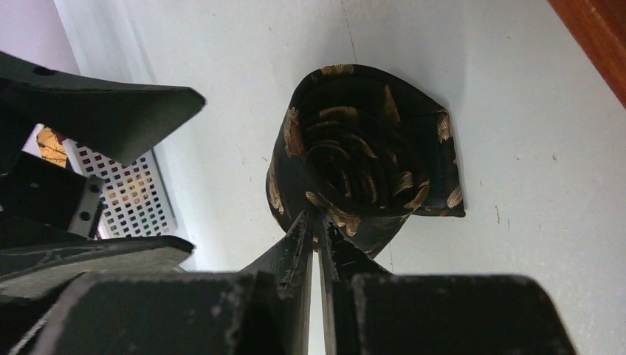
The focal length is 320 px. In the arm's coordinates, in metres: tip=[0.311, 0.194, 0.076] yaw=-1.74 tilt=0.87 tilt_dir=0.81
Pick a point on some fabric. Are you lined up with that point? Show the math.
Fabric: at (364, 168)
Spot straight below the gripper: (352, 194)
Offset right in the picture ≈ -0.001 m
Offset up in the picture ≈ 0.011 m
Picture right, in the arm's axes = (cos(yaw), sin(yaw)) = (cos(-1.74), sin(-1.74)) = (-0.168, -0.986)
Picture up, in the arm's axes = (-sin(yaw), cos(yaw)) = (0.986, -0.168)
Move = offset right × picture right + offset up × picture up = -0.001 × (-0.168, -0.986) + 0.011 × (0.986, -0.168) = (0.011, -0.001) m
Goal = tip + move = (0.311, 0.194) + (0.011, -0.001) = (0.322, 0.193) m
Length of the move = √(0.011² + (-0.001)²) = 0.011 m
Lined up (within 0.02 m)? 0.011 < 0.02, so yes
